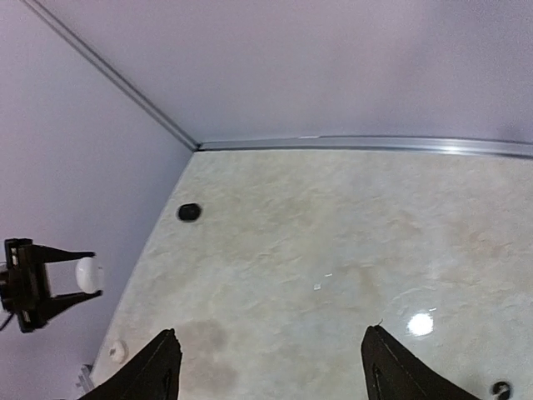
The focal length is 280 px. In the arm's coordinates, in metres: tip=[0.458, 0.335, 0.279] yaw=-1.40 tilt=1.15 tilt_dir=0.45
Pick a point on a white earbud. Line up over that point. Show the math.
White earbud: at (89, 272)
Going straight down, the gripper lands at: (393, 358)
Gap right in the picture: about -0.238 m
Gap up in the picture: about 0.080 m
Picture right, in the arm's axes = (cos(yaw), sin(yaw)) = (cos(-1.40), sin(-1.40)) = (0.170, -0.985)
Picture up, in the arm's axes = (-sin(yaw), cos(yaw)) = (0.985, 0.170)
Move = gap right * picture right + gap up * picture up = -0.238 * (0.170, -0.985) + 0.080 * (0.985, 0.170) = (0.038, 0.248) m
Target = tip + move = (0.458, 0.335) + (0.038, 0.248) = (0.496, 0.583) m
Length of the move = sqrt(0.038^2 + 0.248^2) = 0.251 m
Lined up before the move (within 0.02 m)? 0.251 >= 0.02, so no
